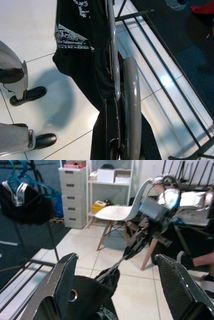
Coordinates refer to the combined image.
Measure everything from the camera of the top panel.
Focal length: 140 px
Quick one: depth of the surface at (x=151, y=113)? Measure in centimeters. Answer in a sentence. The estimated depth of the surface at (x=151, y=113) from the camera is 87.7 centimeters.
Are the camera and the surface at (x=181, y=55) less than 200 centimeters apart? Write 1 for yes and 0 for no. 1
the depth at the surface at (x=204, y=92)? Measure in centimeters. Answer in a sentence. In this image, the depth of the surface at (x=204, y=92) is roughly 100.8 centimeters.
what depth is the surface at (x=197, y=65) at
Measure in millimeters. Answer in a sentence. From the viewpoint of this photo, the surface at (x=197, y=65) is 1068 millimeters away.
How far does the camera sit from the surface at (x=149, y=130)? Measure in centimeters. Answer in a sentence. The depth of the surface at (x=149, y=130) is 7.3 centimeters.
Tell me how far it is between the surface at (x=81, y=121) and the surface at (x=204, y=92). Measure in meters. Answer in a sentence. Going straight from the surface at (x=81, y=121) to the surface at (x=204, y=92) covers 0.920 meters.
